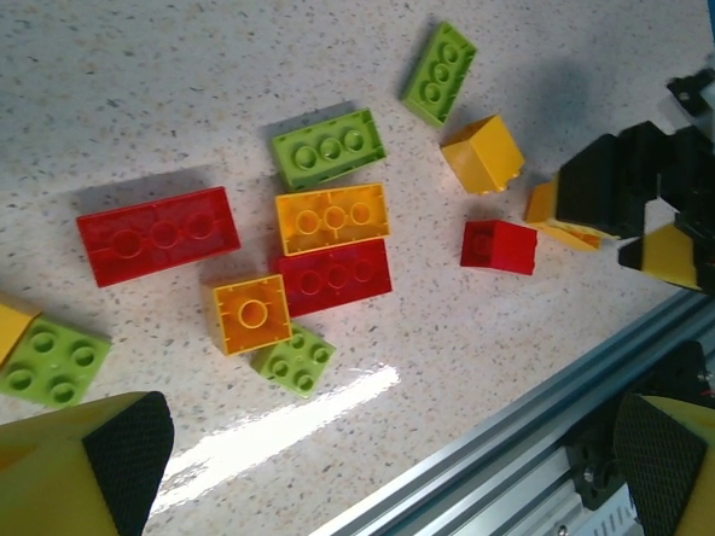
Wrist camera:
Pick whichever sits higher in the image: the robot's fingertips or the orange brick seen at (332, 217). the orange brick seen at (332, 217)
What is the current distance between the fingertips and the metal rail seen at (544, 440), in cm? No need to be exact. 32
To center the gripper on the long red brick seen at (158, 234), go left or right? left
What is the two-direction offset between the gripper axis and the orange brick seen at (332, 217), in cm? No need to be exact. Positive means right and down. -3, 3
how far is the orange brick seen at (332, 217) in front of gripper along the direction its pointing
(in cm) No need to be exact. 17
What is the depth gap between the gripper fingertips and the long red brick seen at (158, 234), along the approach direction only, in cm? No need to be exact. 12
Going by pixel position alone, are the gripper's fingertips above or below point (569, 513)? above
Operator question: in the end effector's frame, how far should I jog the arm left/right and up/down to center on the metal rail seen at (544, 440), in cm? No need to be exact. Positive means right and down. 12, 23
